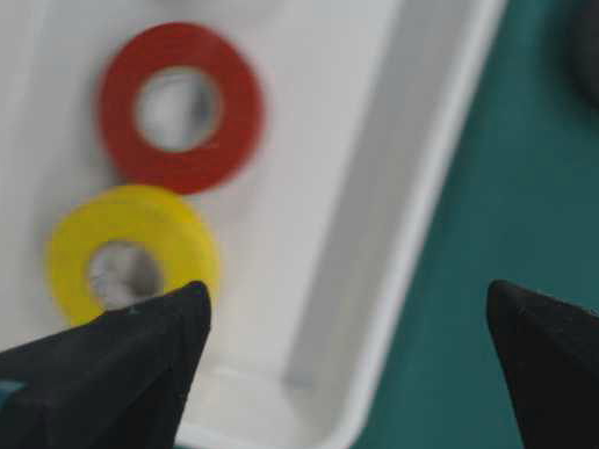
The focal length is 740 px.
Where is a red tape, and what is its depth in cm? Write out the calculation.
Position in the image: (170, 45)
Endpoints: (142, 34), (217, 183)
Size in the image = sqrt((217 - 142)**2 + (183 - 34)**2) = 167 px
Real size ~ 7.2 cm
Distance = focal length * real size / size in the image = 740 * 7.2 / 167 = 31.9 cm
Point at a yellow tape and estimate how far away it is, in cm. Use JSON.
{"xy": [146, 217], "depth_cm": 31.4}
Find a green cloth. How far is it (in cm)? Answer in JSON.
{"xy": [570, 202], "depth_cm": 34.0}
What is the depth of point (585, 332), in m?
0.124
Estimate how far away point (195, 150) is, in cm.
32.5
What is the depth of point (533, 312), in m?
0.137
